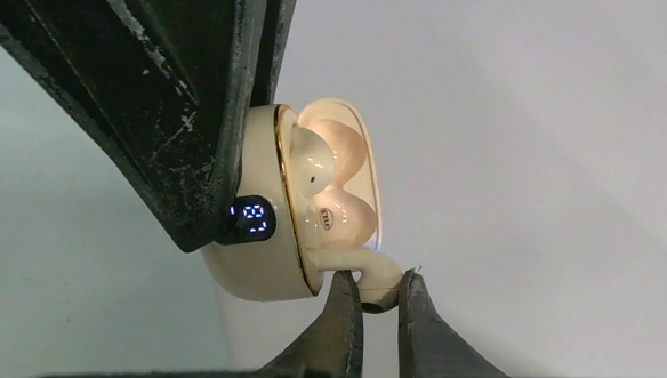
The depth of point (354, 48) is 68.4 cm.
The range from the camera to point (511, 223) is 61.0 cm.
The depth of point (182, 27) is 10.7 cm.
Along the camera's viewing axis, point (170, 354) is 58.8 cm out.
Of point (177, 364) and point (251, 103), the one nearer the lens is point (251, 103).
